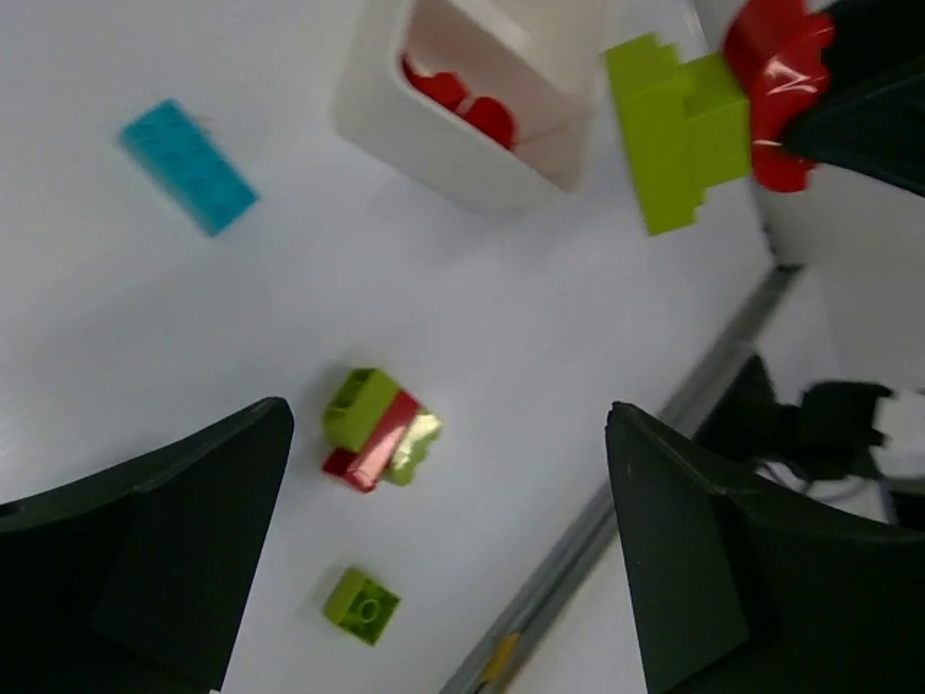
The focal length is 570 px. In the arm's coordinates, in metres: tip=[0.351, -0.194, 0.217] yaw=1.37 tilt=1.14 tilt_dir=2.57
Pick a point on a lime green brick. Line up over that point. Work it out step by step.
Lime green brick: at (362, 606)
Going straight down, the gripper lands at: (224, 419)
Gap right in the image ≈ 0.078 m
Gap up in the image ≈ -0.108 m
Image right, in the arm's axes = (cos(yaw), sin(yaw)) = (cos(1.37), sin(1.37)) = (0.199, 0.980)
Image up, in the arm's axes = (-sin(yaw), cos(yaw)) = (-0.980, 0.199)
Move = gap right * image right + gap up * image up = 0.078 * (0.199, 0.980) + (-0.108) * (-0.980, 0.199) = (0.121, 0.055) m
New position = tip + move = (0.351, -0.194) + (0.121, 0.055) = (0.472, -0.139) m
Length of the move = sqrt(0.121^2 + 0.055^2) = 0.133 m
Lined up already (within 0.02 m)? 0.133 >= 0.02, so no
